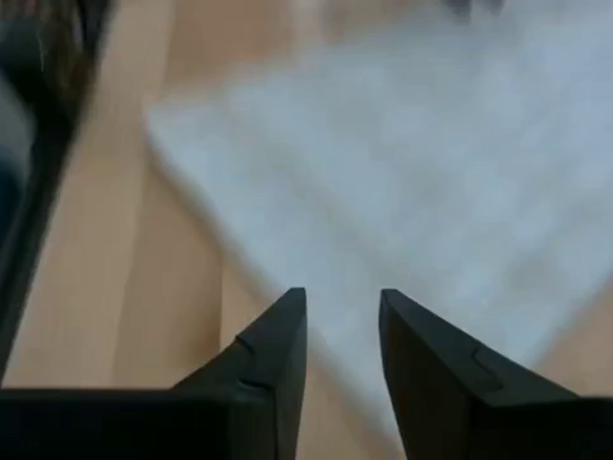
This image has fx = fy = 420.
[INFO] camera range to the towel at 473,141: 0.262 m.
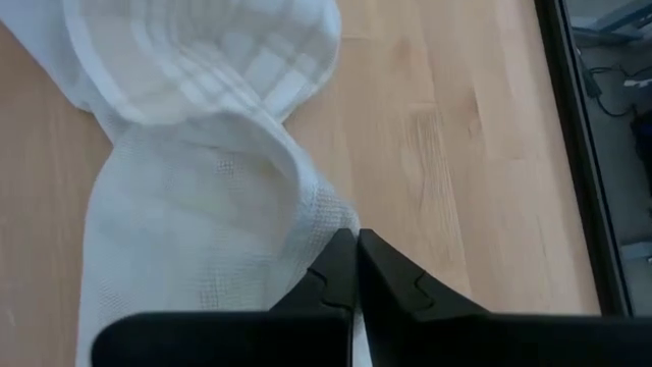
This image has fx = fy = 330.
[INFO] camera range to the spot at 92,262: 0.178 m.
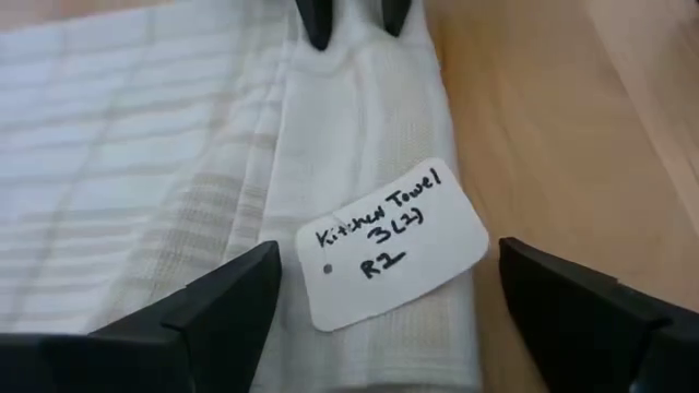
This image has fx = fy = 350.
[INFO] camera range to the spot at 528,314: 0.089 m.
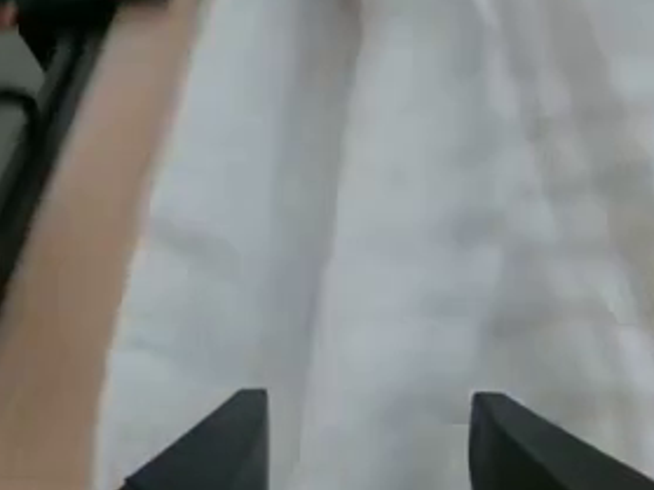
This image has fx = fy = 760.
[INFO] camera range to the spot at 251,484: 0.082 m.
